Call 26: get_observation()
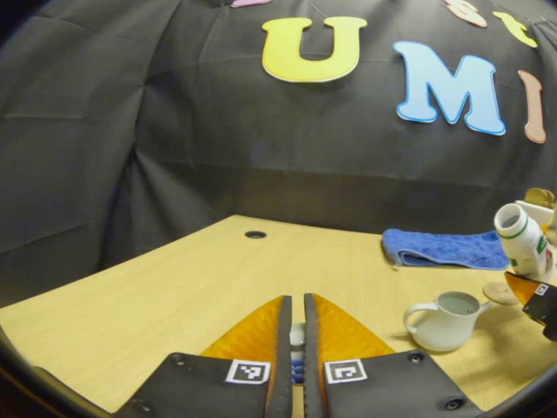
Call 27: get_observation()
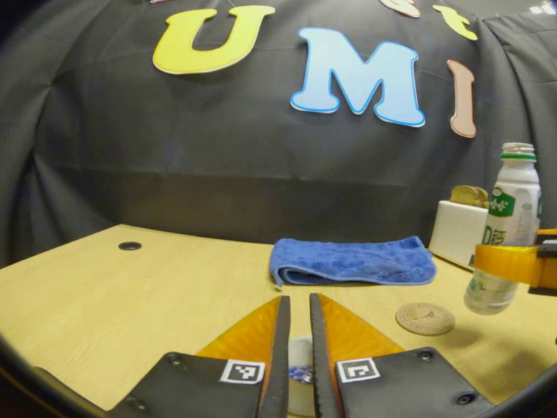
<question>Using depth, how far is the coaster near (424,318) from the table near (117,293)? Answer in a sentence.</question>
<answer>The straight-line distance between the coaster near (424,318) and the table near (117,293) is 47.5 centimeters.</answer>
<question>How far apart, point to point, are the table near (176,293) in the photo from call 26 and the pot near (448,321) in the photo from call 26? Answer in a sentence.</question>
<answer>Measured in 3D, the distance from the table near (176,293) in the photo from call 26 to the pot near (448,321) in the photo from call 26 is 37.0 centimeters.</answer>
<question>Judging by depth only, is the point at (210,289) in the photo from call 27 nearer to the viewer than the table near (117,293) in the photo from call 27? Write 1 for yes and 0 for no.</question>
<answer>0</answer>
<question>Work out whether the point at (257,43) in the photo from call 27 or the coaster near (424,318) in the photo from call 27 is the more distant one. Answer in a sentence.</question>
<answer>Of the pair the point at (257,43) in the photo from call 27 and the coaster near (424,318) in the photo from call 27, the one farther out is the point at (257,43) in the photo from call 27.</answer>
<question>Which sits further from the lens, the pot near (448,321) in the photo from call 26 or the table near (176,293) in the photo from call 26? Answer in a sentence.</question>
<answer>Of the two, the table near (176,293) in the photo from call 26 and the pot near (448,321) in the photo from call 26, the farther is the table.</answer>
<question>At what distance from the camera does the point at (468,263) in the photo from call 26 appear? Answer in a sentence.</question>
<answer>The point at (468,263) in the photo from call 26 has a depth from the camera of 41.6 centimeters.</answer>
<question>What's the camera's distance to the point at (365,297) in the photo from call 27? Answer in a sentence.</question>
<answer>Judging by eye, the point at (365,297) in the photo from call 27 is 36.8 centimeters from the camera.</answer>
